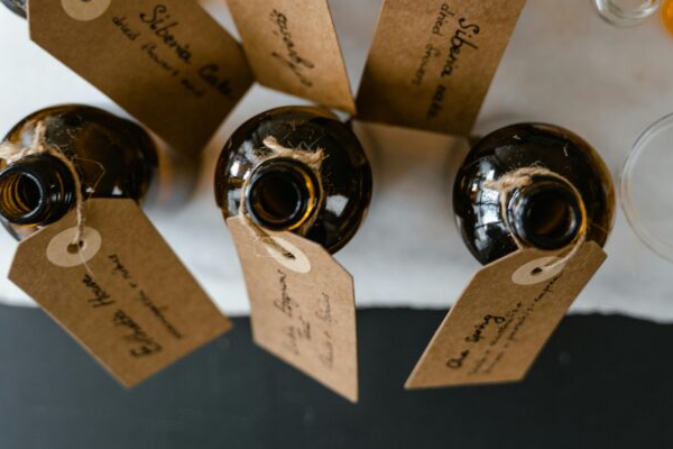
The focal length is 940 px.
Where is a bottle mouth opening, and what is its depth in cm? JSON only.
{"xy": [546, 214], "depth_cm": 30.9}
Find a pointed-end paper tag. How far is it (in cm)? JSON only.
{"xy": [140, 39], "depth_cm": 33.4}
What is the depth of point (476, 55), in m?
0.323
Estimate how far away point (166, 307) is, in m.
0.348
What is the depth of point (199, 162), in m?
0.400
